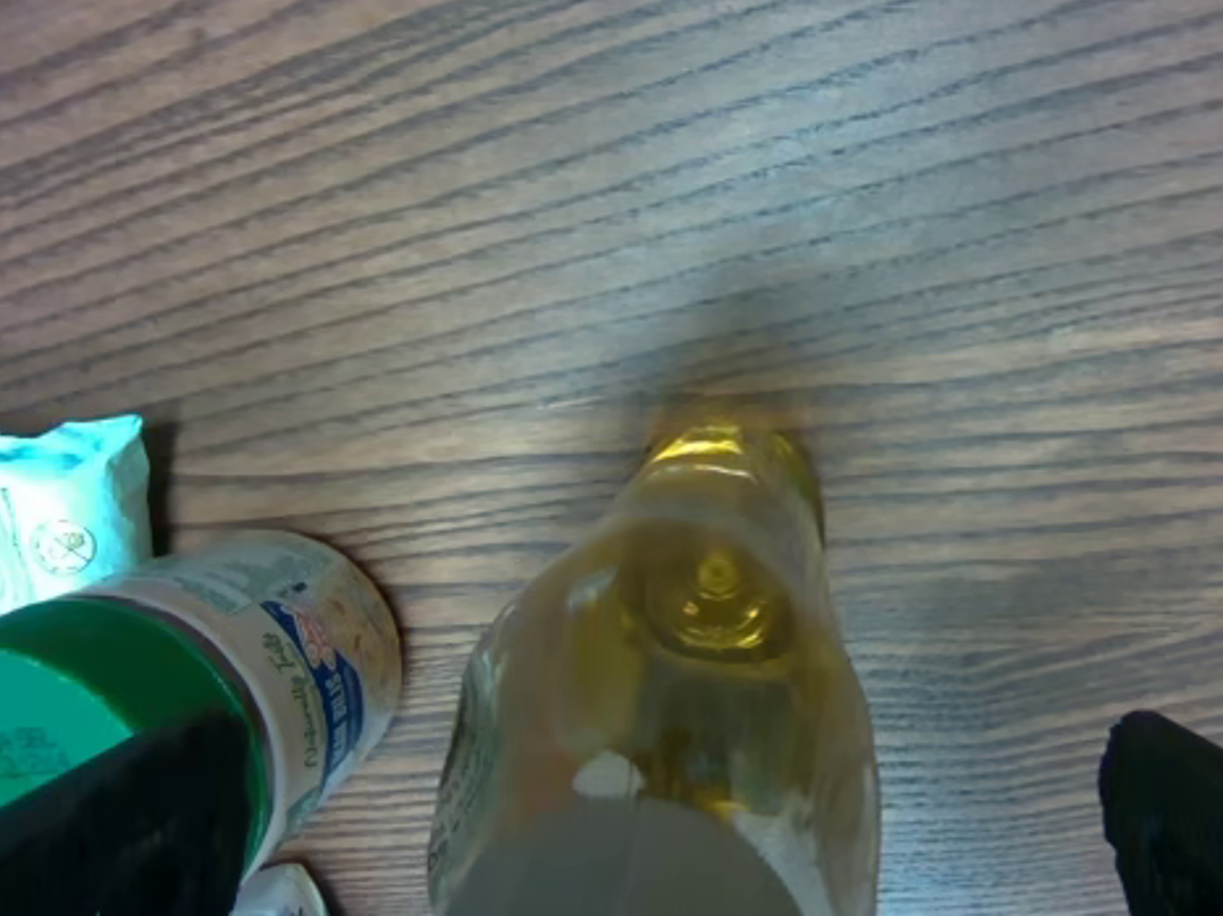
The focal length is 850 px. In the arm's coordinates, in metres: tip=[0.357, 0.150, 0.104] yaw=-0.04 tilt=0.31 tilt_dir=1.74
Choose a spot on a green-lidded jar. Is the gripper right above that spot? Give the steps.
Green-lidded jar: at (1, 707)
Going straight down, the gripper lands at: (728, 529)
Offset right in the image ≈ -0.113 m
Offset up in the image ≈ -0.013 m
Image right, in the arm's axes = (cos(yaw), sin(yaw)) = (cos(-0.04), sin(-0.04)) = (0.999, -0.040)
Image up, in the arm's axes = (-sin(yaw), cos(yaw)) = (0.040, 0.999)
Move = offset right · image right + offset up · image up = -0.113 · (0.999, -0.040) + (-0.013) · (0.040, 0.999) = (-0.113, -0.008) m
Target = tip + move = (0.357, 0.150) + (-0.113, -0.008) = (0.244, 0.142) m
Length of the move = √((-0.113)² + (-0.008)²) = 0.113 m
Lined up (within 0.02 m)? 0.113 ≥ 0.02, so no
